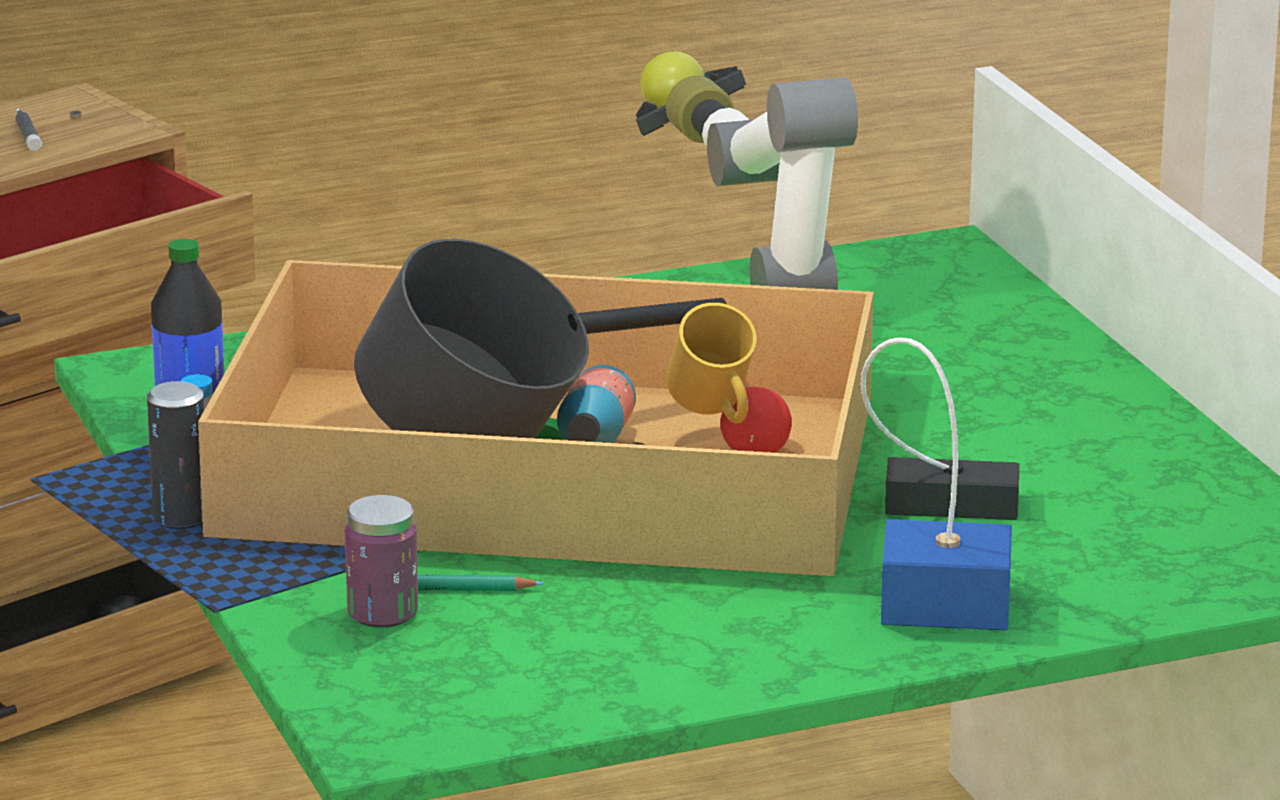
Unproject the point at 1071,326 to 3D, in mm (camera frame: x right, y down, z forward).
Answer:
(457, -78, 4494)

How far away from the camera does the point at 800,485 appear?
3917 millimetres

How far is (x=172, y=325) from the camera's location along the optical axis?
4.147m

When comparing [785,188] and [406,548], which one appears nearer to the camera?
[406,548]

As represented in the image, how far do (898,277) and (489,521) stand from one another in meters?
0.805

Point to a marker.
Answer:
[474, 582]

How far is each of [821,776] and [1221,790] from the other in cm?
76.9

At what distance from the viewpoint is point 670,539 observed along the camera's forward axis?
395.8cm

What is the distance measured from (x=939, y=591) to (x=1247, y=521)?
1.262 feet

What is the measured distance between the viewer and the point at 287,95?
7.163 metres

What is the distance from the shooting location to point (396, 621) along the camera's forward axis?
3.853m

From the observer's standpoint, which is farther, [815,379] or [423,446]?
[815,379]

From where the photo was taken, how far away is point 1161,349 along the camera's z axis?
4361 millimetres

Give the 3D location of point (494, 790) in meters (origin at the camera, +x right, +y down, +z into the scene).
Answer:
(-0.172, 0.461, 5.011)

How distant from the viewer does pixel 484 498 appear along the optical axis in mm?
3966

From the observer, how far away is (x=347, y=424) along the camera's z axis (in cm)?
424.8

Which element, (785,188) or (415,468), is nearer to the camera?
(415,468)

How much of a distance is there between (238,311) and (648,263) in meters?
0.640

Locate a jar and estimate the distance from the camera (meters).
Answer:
(381, 561), 3.825 meters
